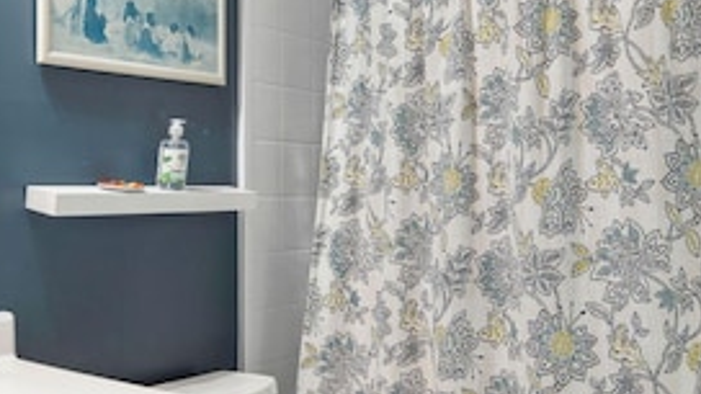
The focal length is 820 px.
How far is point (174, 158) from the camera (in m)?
1.744
